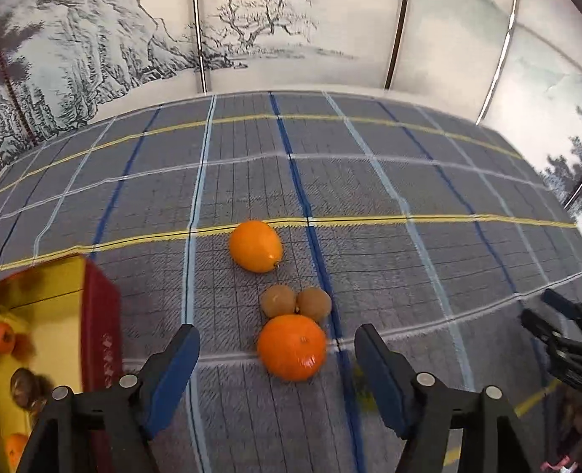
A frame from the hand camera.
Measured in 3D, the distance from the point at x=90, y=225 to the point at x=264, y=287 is 20 centimeters.
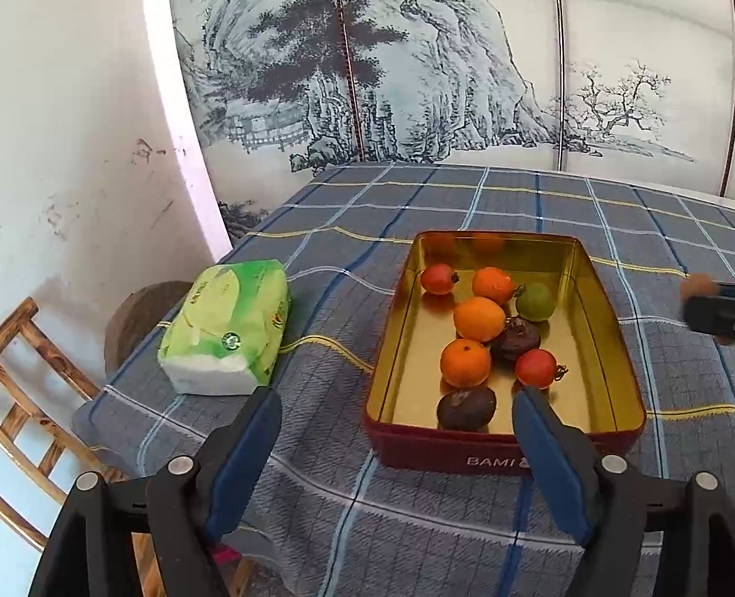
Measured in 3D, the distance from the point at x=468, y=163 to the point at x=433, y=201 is 34 centimeters.
